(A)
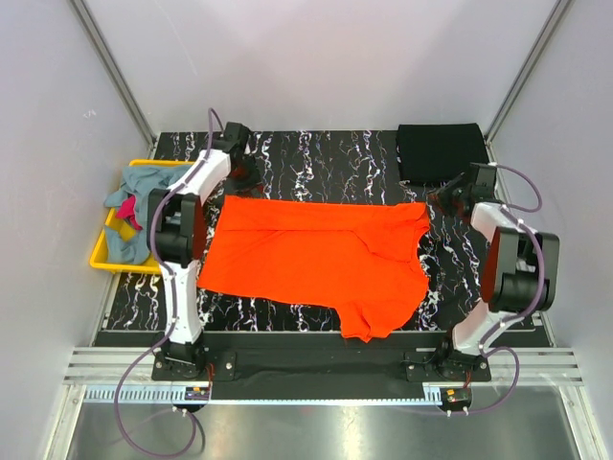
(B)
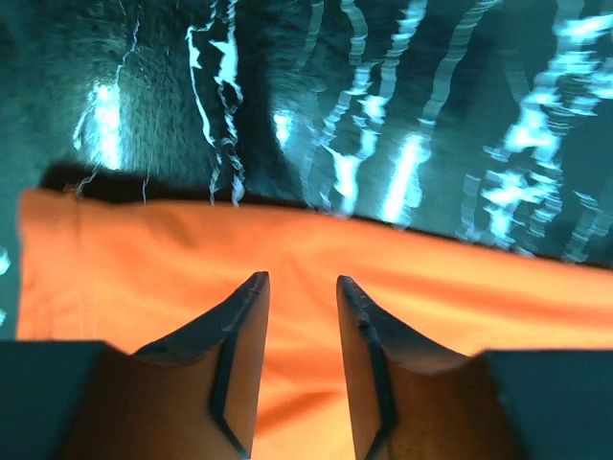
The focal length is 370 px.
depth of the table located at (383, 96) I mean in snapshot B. ~16.3 centimeters
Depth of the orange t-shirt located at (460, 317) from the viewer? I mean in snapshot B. ~22.1 centimeters
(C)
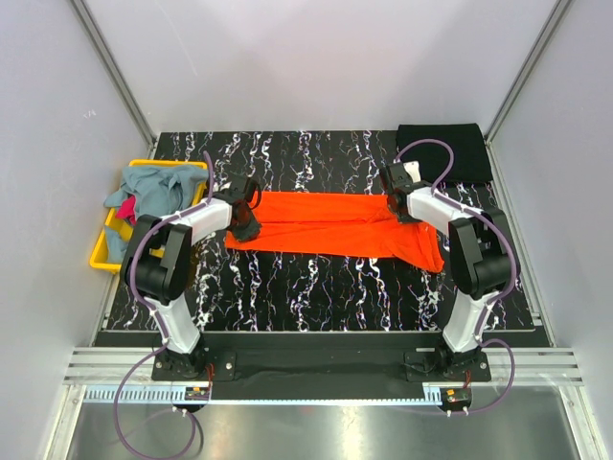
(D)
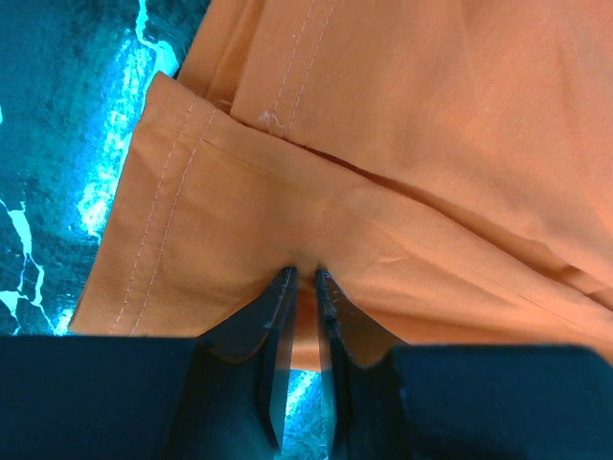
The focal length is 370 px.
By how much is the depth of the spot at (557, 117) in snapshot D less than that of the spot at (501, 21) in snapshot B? 2.3 centimeters
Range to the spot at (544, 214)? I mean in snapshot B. ~21.9 centimeters
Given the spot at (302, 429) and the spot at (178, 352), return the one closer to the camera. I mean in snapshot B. the spot at (178, 352)
